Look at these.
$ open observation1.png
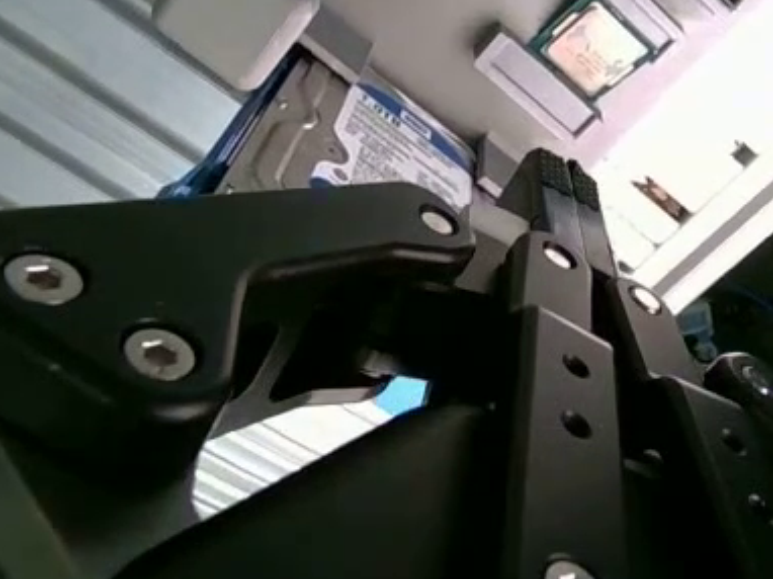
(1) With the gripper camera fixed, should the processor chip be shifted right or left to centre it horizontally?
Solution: left
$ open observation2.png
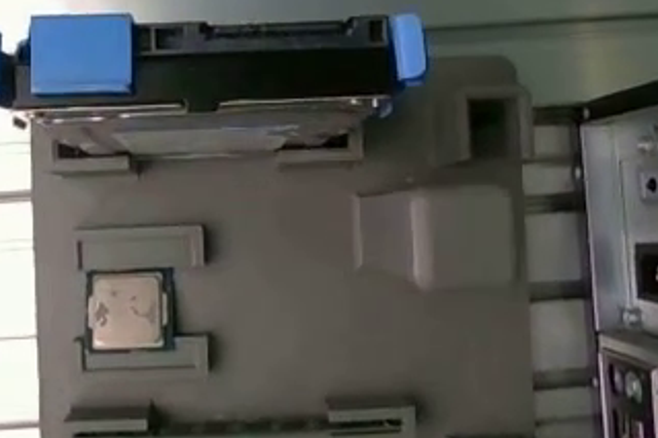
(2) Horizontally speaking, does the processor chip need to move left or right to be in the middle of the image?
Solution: right
